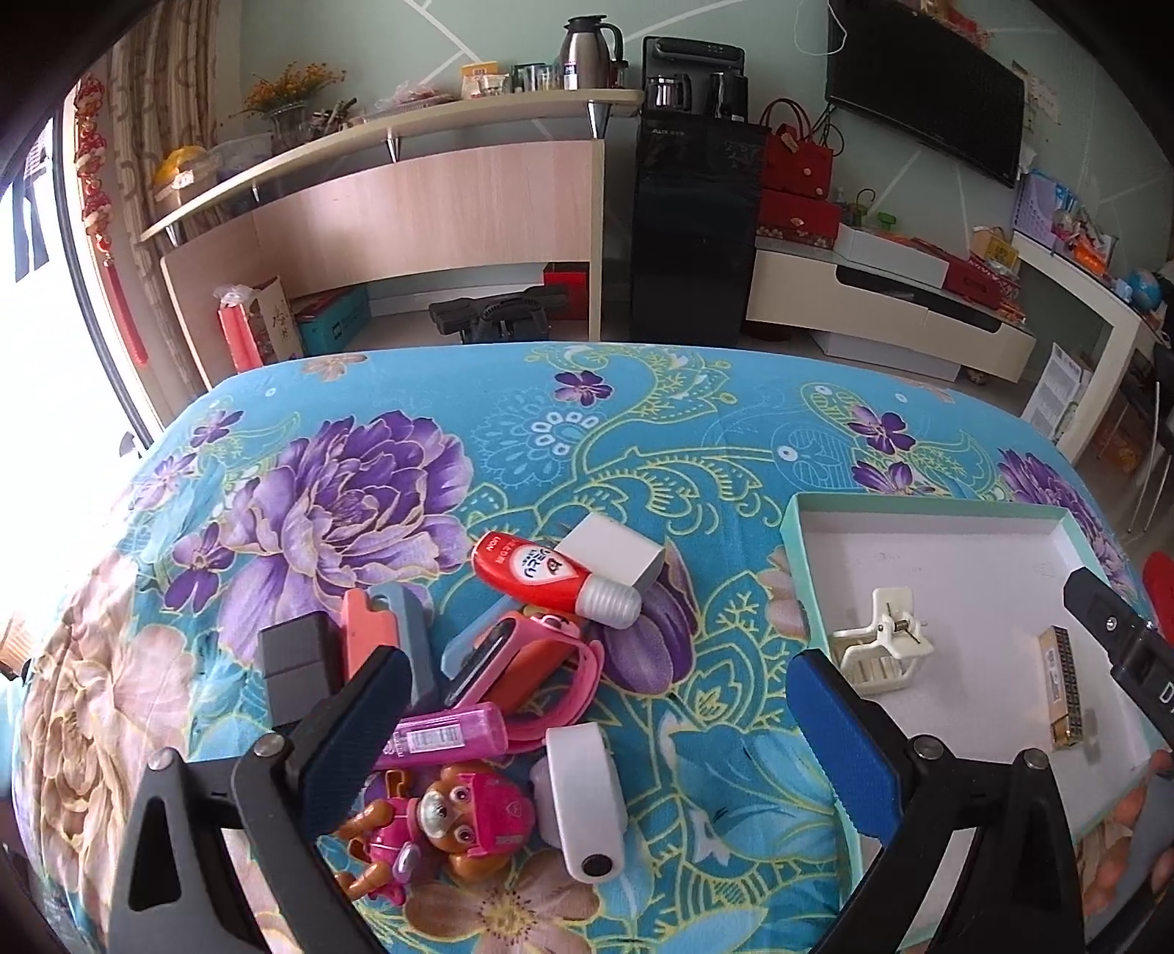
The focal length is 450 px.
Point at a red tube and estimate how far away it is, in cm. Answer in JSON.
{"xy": [519, 568], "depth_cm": 18.8}
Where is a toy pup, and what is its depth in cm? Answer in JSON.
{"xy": [470, 816], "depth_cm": 12.4}
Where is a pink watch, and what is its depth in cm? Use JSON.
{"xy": [515, 630], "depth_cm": 16.0}
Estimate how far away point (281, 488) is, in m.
0.27
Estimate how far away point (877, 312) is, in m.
1.09
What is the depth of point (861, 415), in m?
0.32
